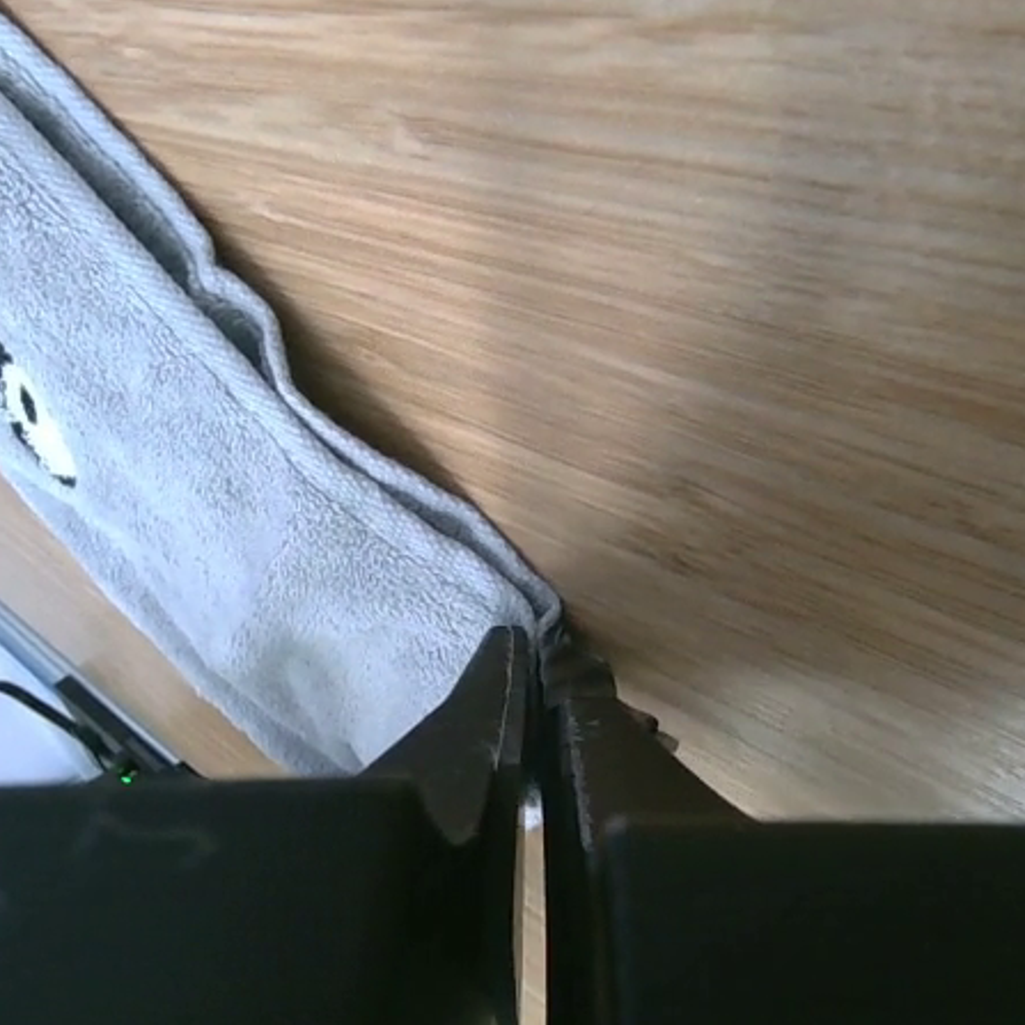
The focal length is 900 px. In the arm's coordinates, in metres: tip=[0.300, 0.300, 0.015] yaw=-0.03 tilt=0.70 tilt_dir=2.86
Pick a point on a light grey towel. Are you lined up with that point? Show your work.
Light grey towel: at (26, 287)
Where the gripper would land, going straight down: (554, 633)
Gap right in the picture ≈ -0.116 m
Gap up in the picture ≈ 0.035 m
Picture right, in the arm's axes = (cos(yaw), sin(yaw)) = (cos(-0.03), sin(-0.03)) = (1.000, -0.030)
Picture up, in the arm's axes = (-sin(yaw), cos(yaw)) = (0.030, 1.000)
Move = gap right · picture right + gap up · picture up = -0.116 · (1.000, -0.030) + 0.035 · (0.030, 1.000) = (-0.115, 0.038) m
New position = tip + move = (0.300, 0.300) + (-0.115, 0.038) = (0.185, 0.338) m
Distance to move = √((-0.115)² + 0.038²) = 0.121 m
Lined up (within 0.02 m)? 0.121 ≥ 0.02, so no
